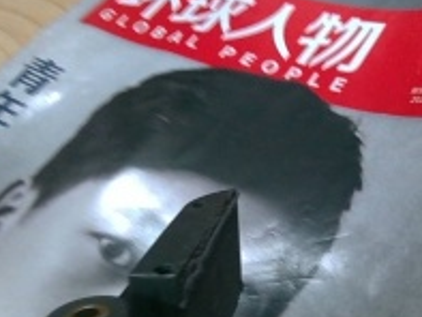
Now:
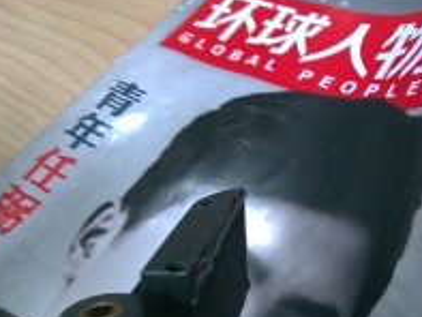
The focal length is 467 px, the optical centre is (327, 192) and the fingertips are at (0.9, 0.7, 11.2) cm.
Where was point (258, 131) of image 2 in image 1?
[177, 107]
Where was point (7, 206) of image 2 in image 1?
out of view
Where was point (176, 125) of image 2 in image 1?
[94, 102]
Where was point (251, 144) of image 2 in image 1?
[170, 120]
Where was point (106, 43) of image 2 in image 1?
[14, 24]
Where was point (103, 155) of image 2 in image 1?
[16, 133]
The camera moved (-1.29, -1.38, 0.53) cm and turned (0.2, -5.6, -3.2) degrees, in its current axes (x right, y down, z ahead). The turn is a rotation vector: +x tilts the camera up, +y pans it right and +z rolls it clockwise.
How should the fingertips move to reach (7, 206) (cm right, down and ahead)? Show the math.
In image 1: out of view, so can't triangulate
Depth by eye ≈ 17.2 cm
Right of the camera = (x − centre x) × depth / focal length = (7 − 327) × 17.2 / 467 = -11.8 cm
Down from the camera = (y − centre y) × depth / focal length = (206 − 192) × 17.2 / 467 = 0.5 cm
Offset = (right, down, depth) − fingertips = (-11.8, 0.5, 17.2) − (0.9, 0.7, 11.2) = (-12.7, -0.2, 6.0) cm
Between the fingers? no
